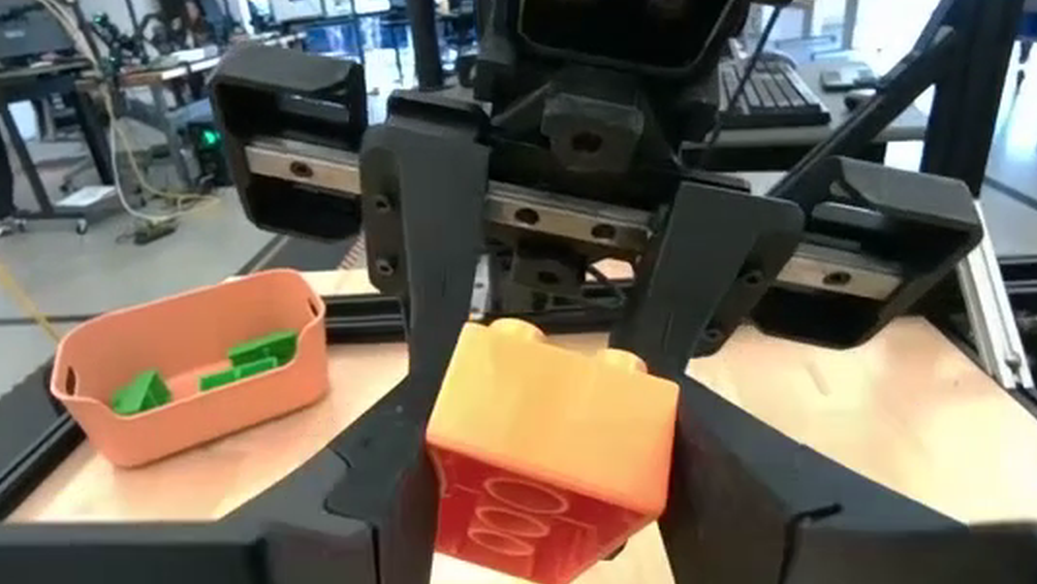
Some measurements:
Q1. Can you estimate how wide the studded orange block at <553, 421> actually is?
A) 0.032 m B) 0.019 m
A1. A)

Q2. nearer the camera? the studded orange block at <553, 421> or the green block at <276, 346>
A) the studded orange block B) the green block
A2. A)

Q3. What is the direct line distance between the studded orange block at <553, 421> and the green block at <276, 346>?
A) 0.516 m B) 0.909 m C) 1.603 m D) 2.824 m
A3. A)

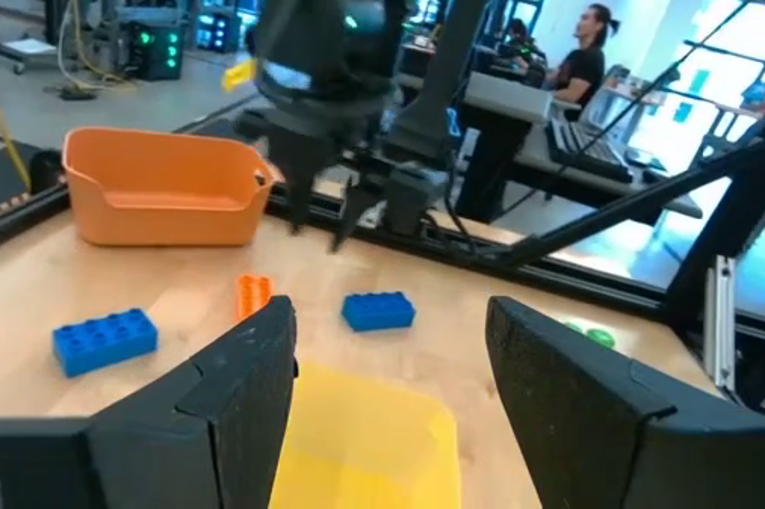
Q4. Can you estimate how wide the blue block at <96, 343> actually is?
A) 0.020 m B) 0.035 m
A4. B)

Q5. What is the direct line distance between the yellow bin at <368, 456> and the blue block at <96, 343>?
A) 0.202 m B) 0.120 m
A5. A)

